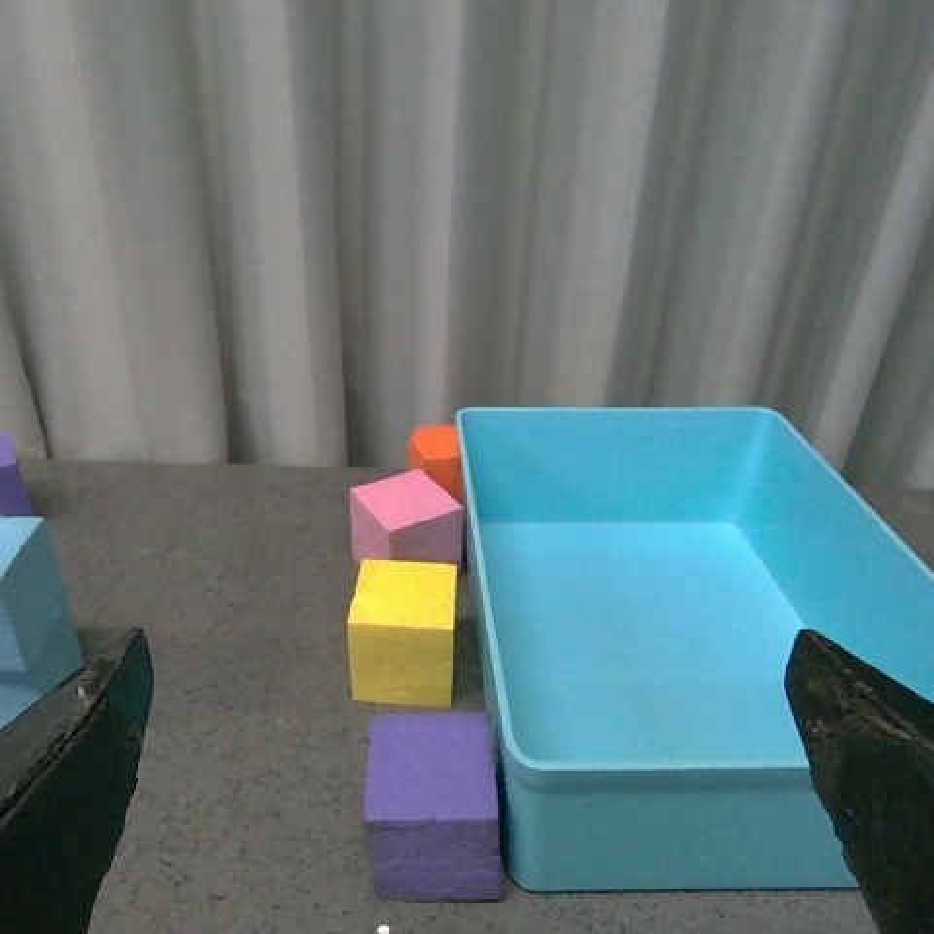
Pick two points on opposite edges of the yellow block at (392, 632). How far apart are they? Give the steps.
True size ≈ 5.9 cm
Opposite edges: (348, 630), (453, 635)
Size in pixels = √((453 − 348)² + (635 − 630)²) = 105 px
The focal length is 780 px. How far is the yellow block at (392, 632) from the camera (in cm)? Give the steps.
Distance from the camera = focal length × true size ÷ size in pixels = 780 × 5.9 ÷ 105 = 43.8 cm
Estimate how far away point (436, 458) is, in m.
0.60
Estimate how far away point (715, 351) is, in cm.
67.8
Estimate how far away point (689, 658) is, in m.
0.49
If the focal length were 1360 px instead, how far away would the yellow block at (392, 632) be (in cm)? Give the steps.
Distance from the camera = focal length × true size ÷ size in pixels = 1360 × 5.9 ÷ 105 = 76.4 cm
